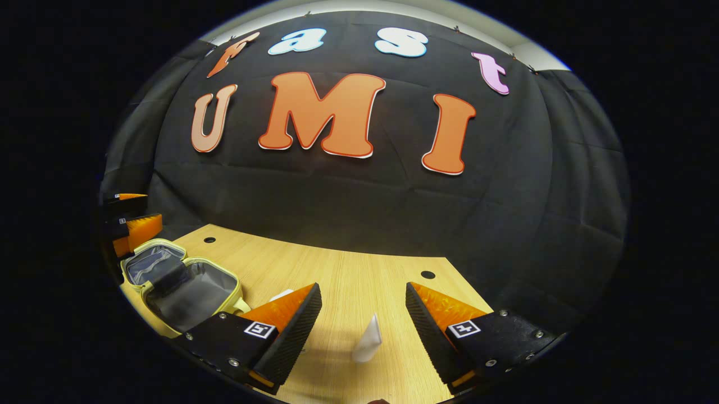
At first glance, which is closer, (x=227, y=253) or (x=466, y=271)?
(x=227, y=253)

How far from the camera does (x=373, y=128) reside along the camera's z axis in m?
0.460

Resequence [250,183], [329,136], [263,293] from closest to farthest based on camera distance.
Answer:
[263,293], [329,136], [250,183]

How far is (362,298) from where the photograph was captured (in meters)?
0.415

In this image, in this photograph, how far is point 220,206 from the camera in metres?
0.562

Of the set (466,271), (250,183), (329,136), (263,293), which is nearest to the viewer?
(263,293)

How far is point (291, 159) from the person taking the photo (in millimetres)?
497

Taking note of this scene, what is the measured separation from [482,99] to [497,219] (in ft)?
1.720

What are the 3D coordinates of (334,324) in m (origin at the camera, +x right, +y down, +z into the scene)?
(-0.058, 0.288, 0.311)

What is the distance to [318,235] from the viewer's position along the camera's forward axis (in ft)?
2.007

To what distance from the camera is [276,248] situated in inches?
22.95

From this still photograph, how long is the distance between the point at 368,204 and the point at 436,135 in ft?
1.049

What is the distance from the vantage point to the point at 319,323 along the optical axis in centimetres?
30.8

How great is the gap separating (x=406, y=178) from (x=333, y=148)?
0.771ft

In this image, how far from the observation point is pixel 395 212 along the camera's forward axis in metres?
0.569

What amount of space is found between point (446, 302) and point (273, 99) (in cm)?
64.9

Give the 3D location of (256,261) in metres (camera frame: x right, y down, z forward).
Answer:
(-0.336, 0.194, 0.485)

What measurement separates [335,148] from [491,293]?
3.454ft

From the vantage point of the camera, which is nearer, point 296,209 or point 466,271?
point 296,209

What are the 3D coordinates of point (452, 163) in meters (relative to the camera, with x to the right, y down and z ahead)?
(0.283, -0.158, 0.496)

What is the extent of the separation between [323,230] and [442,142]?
1.650ft

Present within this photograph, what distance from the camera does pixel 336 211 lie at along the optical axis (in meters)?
0.572

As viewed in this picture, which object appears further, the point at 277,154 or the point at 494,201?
the point at 494,201
